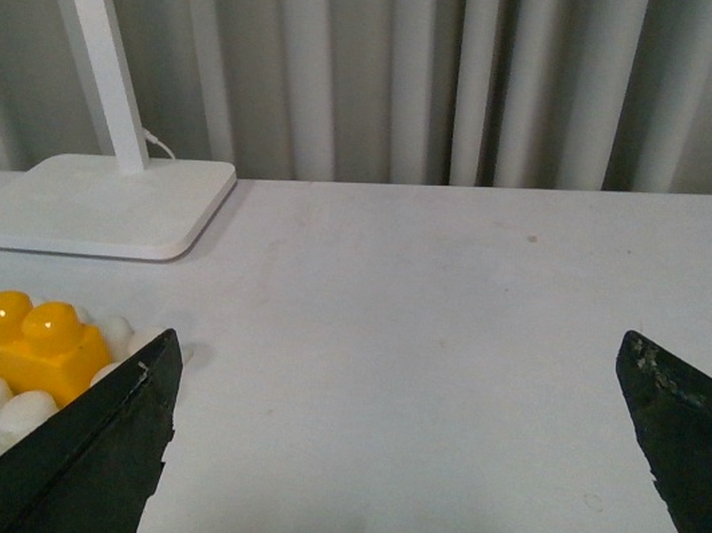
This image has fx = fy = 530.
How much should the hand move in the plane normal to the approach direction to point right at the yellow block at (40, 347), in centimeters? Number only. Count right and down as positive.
[-15.9, 11.4]
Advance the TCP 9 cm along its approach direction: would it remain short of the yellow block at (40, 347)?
yes
